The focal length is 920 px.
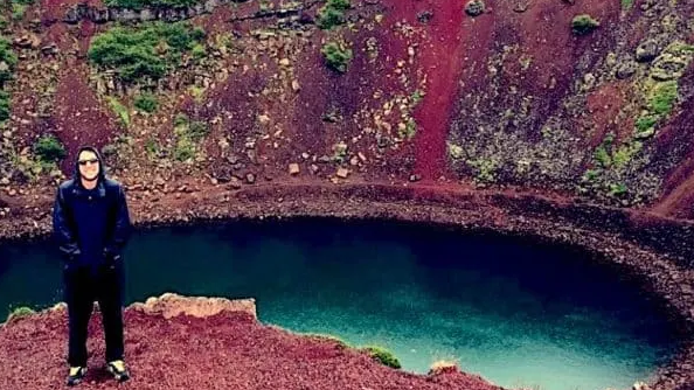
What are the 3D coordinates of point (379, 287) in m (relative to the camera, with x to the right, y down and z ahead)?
(1.26, 3.74, 37.75)

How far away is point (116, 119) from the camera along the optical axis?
46.5m

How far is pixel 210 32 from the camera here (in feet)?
165

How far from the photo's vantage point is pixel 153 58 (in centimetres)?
4839

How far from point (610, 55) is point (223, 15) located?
2051 centimetres

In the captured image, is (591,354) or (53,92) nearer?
(591,354)

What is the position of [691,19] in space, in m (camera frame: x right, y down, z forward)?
(16.82, -8.68, 47.04)

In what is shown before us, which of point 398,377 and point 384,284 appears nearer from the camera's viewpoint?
point 398,377

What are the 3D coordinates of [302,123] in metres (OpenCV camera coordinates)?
(-2.31, -3.67, 47.06)

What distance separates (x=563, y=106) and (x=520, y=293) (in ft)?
42.5

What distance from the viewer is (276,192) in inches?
1726

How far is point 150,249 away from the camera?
4018cm

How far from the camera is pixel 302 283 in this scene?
38223 millimetres

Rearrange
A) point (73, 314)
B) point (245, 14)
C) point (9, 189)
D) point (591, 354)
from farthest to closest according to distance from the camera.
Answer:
point (245, 14) > point (9, 189) > point (591, 354) > point (73, 314)

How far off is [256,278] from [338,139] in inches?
424

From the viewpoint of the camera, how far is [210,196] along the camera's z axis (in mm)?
43576

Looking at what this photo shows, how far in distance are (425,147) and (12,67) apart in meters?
21.9

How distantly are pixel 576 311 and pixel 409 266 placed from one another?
725 centimetres

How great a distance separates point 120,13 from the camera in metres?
49.7

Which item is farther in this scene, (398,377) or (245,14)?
(245,14)

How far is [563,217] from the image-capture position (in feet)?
135

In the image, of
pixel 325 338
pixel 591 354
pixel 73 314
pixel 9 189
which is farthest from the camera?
pixel 9 189

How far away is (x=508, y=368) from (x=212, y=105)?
22580 mm
